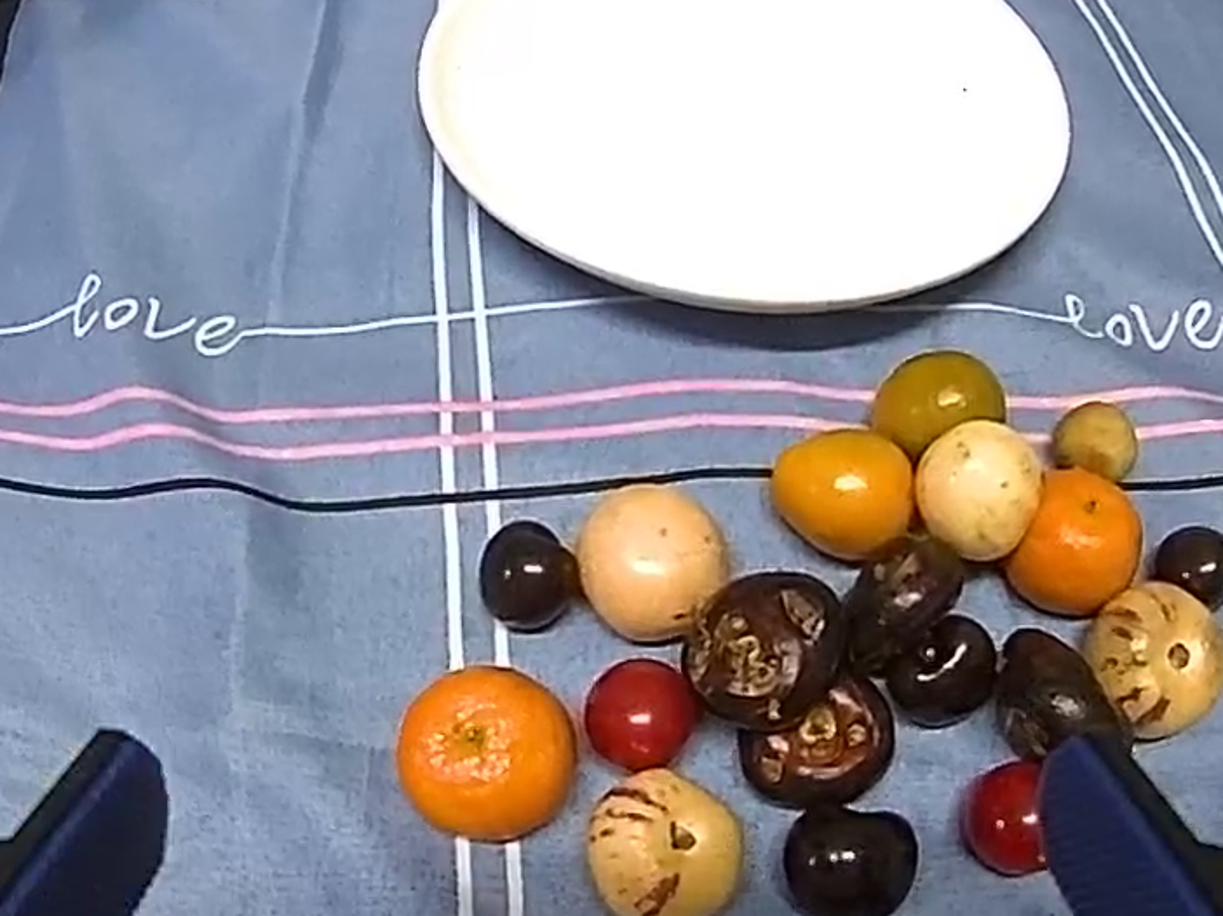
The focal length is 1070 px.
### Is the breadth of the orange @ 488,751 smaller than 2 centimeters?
Nope.

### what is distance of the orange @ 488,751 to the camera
Around 25.5 centimeters.

